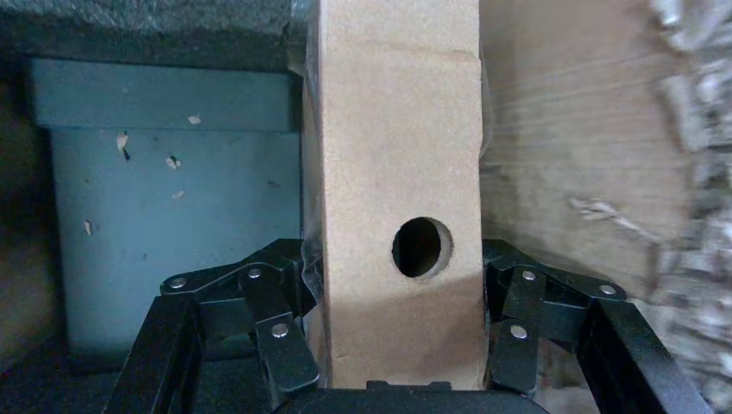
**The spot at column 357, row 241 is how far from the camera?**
The spot at column 357, row 241 sits about 0.110 metres away.

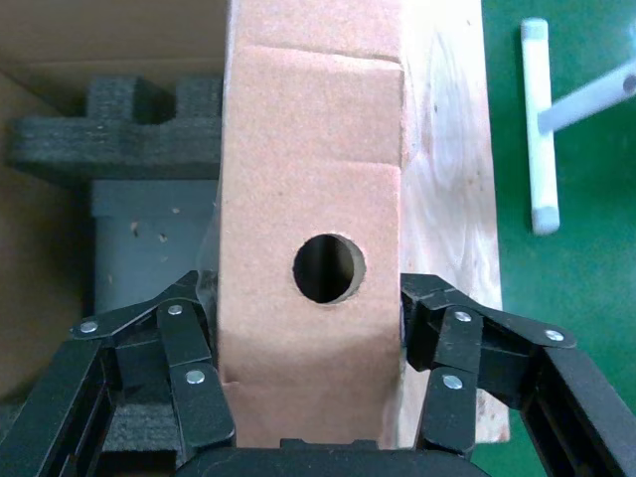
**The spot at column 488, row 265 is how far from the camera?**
The spot at column 488, row 265 sits about 0.507 metres away.

